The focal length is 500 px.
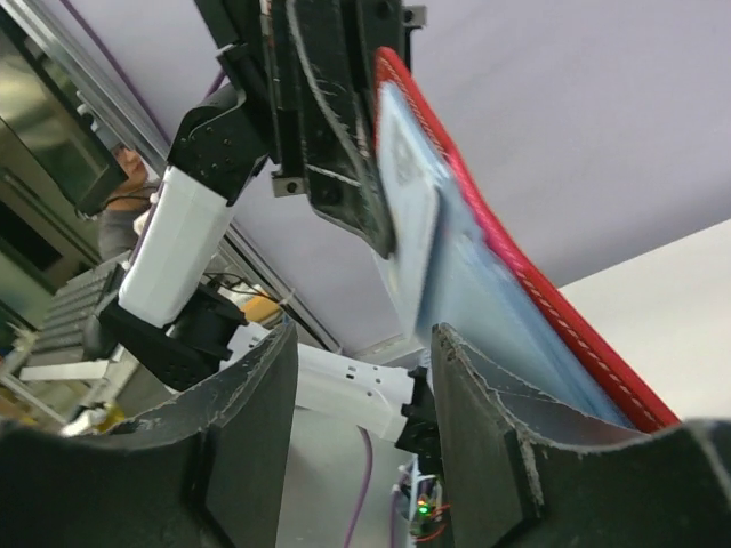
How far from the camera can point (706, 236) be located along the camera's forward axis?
0.630m

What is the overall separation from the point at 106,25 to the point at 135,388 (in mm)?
3904

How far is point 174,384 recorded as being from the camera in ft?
1.629

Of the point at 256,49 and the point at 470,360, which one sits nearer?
the point at 470,360

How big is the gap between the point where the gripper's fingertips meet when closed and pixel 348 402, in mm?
366

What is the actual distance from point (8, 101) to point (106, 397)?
368.6cm

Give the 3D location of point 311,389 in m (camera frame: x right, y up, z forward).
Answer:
(-0.055, -0.117, 0.500)

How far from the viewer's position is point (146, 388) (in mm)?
3817

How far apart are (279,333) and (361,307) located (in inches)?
28.83

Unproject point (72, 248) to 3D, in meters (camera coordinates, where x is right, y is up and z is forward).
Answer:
(-2.982, 0.261, 5.021)

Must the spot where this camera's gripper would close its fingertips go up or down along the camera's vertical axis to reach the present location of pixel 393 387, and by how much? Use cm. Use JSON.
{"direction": "down", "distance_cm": 9.9}

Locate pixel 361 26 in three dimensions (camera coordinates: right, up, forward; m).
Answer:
(-0.002, 0.109, 0.218)

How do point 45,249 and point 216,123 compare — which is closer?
point 216,123

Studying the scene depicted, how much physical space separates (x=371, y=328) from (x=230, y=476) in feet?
2.677

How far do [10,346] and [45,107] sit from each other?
474.2 cm

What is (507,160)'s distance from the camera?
26.44 inches

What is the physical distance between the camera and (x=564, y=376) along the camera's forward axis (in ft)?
0.381

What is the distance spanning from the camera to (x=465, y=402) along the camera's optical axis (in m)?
0.092

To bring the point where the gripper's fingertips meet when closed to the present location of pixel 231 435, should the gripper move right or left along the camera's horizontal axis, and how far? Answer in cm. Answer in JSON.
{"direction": "left", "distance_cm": 1.9}

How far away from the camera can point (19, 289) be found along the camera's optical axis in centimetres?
478.0

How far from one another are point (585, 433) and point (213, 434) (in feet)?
0.173

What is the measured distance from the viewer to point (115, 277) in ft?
2.258

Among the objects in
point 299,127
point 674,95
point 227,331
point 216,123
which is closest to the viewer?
point 299,127

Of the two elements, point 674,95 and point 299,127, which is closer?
point 299,127

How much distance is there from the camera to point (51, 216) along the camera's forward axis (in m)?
4.894

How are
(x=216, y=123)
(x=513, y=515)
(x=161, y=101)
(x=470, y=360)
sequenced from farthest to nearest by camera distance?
(x=161, y=101), (x=216, y=123), (x=470, y=360), (x=513, y=515)

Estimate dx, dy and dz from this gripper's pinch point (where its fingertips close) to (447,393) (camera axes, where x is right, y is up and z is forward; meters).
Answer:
(0.019, -0.010, -0.037)
